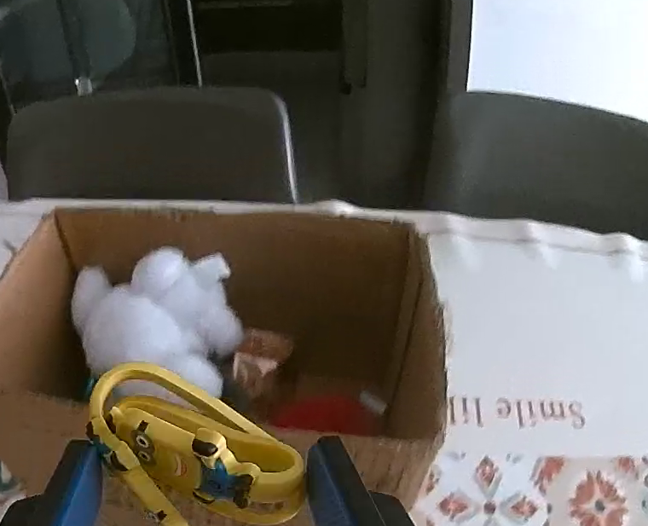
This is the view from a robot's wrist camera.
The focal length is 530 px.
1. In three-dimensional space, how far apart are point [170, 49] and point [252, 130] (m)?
0.977
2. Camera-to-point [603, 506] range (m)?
0.312
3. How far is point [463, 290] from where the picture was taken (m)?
0.480
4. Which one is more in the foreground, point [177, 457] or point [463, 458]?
point [177, 457]
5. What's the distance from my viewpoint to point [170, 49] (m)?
1.351
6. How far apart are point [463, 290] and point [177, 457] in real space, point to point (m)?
0.410
